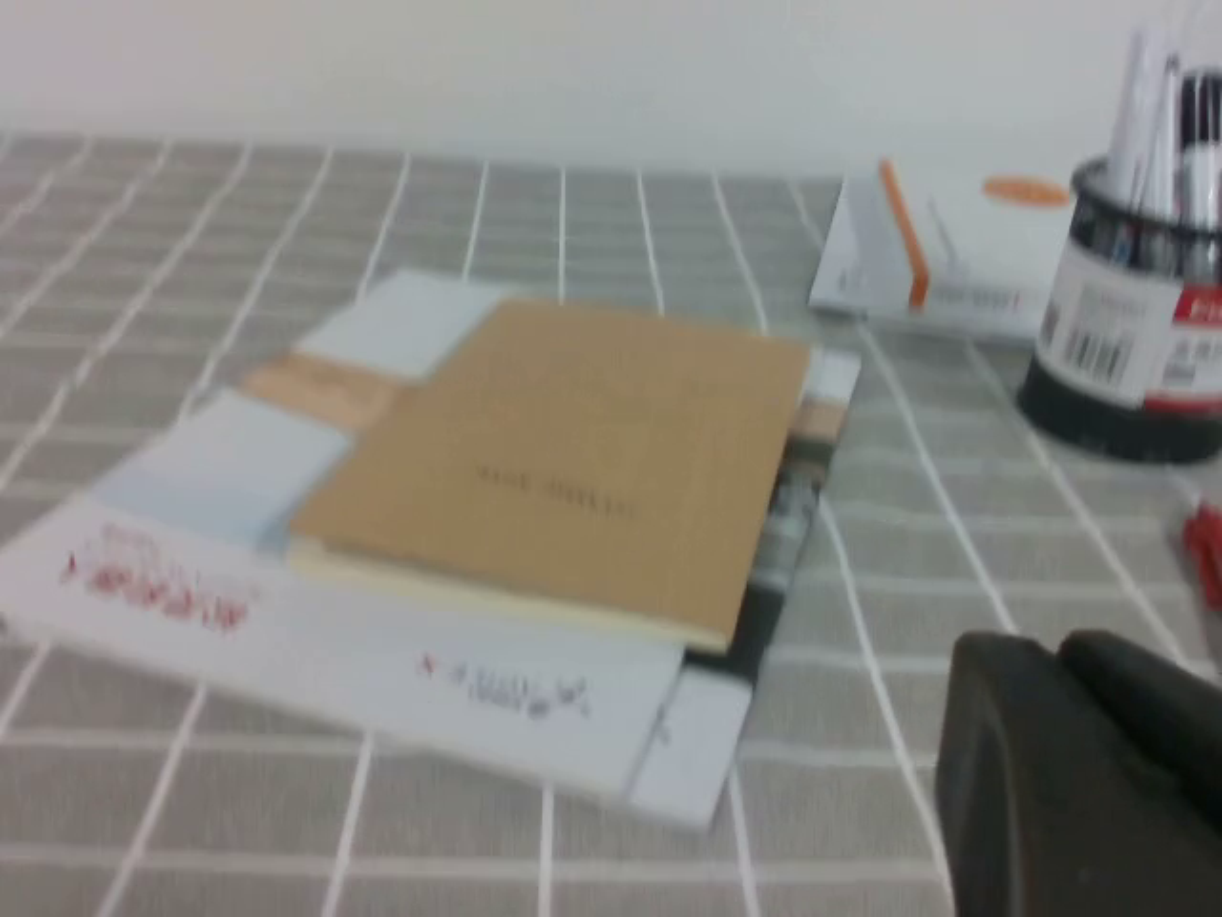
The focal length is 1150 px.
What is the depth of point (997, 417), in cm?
48.9
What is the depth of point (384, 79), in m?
0.735
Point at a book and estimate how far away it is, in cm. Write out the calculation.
Pixel: (579, 472)
Edges: (368, 431), (769, 497)
Size in the image = sqrt((769 - 368)**2 + (497 - 431)**2) = 406 px
Actual size ~ 14.6 cm
Distance from the camera = focal length * actual size / size in the image = 1150 * 14.6 / 406 = 41.4 cm
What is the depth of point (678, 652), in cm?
34.0
